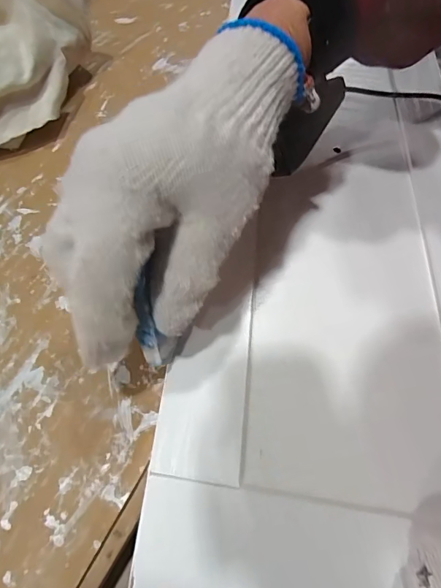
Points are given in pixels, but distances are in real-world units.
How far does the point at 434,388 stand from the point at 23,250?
0.766ft

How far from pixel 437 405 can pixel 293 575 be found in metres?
0.10

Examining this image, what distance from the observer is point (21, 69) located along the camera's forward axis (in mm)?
252

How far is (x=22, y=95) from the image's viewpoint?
0.26 m

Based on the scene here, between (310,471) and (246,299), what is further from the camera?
(246,299)

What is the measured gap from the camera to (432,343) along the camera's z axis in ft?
0.75

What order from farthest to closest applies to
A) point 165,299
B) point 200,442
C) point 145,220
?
point 200,442
point 165,299
point 145,220

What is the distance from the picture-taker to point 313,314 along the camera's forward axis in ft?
0.75

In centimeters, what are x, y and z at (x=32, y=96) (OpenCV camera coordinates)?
(-13.2, -13.9, 26.3)

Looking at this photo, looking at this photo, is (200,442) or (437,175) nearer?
(200,442)

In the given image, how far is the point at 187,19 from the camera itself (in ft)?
1.19

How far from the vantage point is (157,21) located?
1.176ft

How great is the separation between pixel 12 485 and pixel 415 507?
172 mm

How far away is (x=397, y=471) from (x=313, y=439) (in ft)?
0.12

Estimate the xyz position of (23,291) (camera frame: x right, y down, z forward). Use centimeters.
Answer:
(-11.1, -0.2, 22.5)

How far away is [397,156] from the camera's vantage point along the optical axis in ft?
0.94

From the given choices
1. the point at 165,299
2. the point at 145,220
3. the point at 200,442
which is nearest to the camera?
the point at 145,220

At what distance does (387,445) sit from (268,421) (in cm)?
5.5

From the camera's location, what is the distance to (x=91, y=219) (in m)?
0.14

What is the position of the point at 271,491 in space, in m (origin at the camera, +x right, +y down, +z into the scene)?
(0.020, 0.081, 0.189)

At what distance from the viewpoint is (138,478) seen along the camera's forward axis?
0.19m

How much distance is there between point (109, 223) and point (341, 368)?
144 mm

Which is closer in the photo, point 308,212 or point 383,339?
point 383,339
